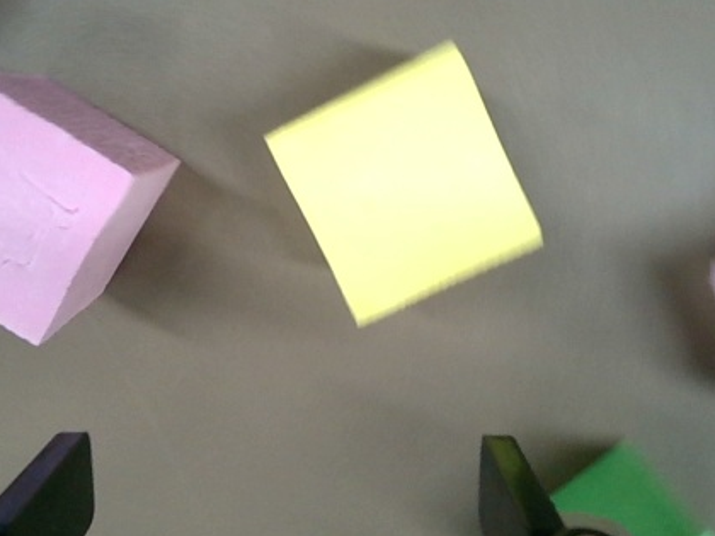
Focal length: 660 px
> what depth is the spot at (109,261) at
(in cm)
Approx. 23.5 cm
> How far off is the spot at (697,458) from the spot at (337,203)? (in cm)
Approx. 20.0 cm
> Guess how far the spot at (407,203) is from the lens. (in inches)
Approx. 7.4 in
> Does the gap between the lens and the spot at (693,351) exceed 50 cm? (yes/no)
No
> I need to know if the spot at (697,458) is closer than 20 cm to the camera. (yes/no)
No
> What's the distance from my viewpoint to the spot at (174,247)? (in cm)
Approx. 25.4 cm
